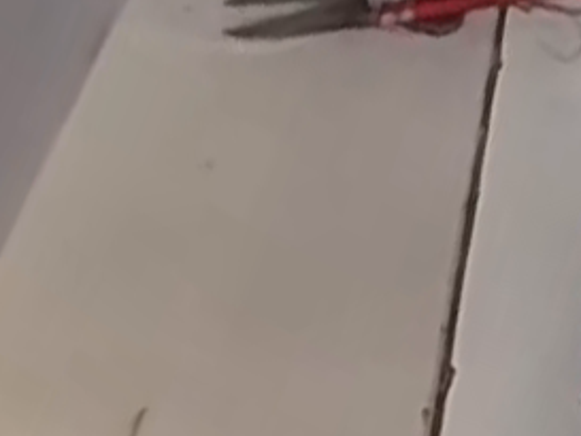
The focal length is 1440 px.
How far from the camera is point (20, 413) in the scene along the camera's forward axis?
0.32 metres

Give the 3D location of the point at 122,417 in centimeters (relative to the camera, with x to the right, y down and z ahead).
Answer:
(-3.7, 4.4, 31.9)

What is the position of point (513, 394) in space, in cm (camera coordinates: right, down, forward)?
(4.9, 3.9, 31.7)

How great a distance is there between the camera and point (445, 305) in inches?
13.08

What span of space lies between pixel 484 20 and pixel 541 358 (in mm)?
98

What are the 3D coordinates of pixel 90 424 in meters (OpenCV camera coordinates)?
(-0.043, 0.045, 0.317)

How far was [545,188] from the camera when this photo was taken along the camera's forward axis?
35.4 centimetres

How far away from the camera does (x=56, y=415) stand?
0.32 meters

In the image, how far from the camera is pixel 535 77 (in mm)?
372

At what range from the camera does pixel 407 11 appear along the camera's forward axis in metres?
0.38

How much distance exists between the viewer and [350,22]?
1.227 ft

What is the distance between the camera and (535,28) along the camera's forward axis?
0.38 metres

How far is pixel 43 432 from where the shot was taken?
316 mm
